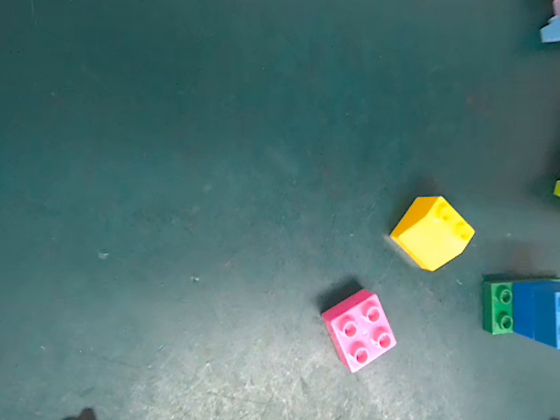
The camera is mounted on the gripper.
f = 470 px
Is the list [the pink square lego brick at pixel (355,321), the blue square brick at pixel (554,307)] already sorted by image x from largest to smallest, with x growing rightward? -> No.
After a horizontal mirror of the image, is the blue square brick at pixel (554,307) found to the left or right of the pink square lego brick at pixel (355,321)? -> Left.
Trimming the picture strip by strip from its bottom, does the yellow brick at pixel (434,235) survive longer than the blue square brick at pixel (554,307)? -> Yes.
